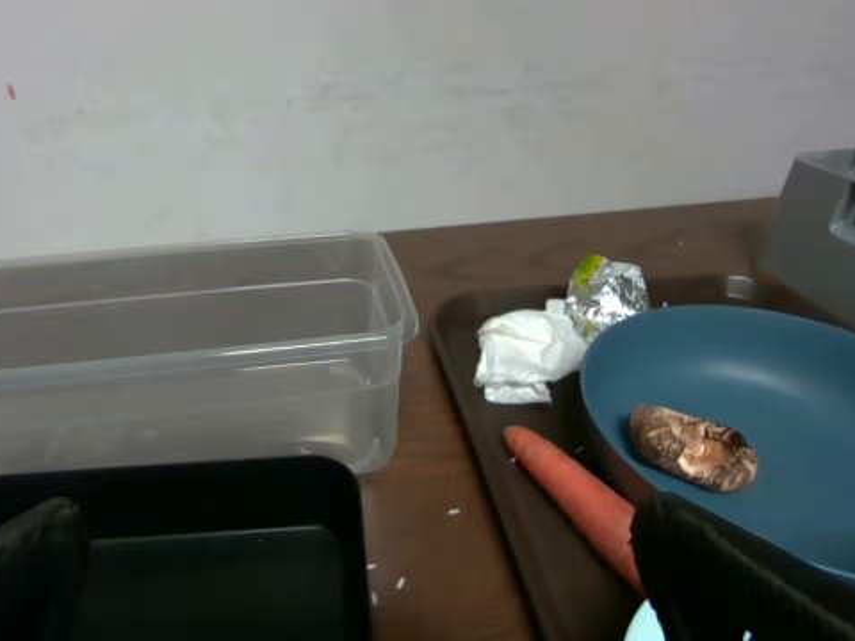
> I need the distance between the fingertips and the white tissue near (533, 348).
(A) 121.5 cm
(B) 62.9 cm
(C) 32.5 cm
(C) 32.5 cm
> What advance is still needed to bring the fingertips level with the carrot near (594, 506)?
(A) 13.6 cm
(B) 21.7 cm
(A) 13.6 cm
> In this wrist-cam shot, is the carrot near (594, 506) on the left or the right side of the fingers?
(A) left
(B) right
(B) right
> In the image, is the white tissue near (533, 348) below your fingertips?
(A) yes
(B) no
(B) no
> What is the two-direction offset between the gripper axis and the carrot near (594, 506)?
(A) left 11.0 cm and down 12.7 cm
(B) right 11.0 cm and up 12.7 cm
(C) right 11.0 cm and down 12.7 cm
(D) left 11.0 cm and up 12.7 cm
(C) right 11.0 cm and down 12.7 cm
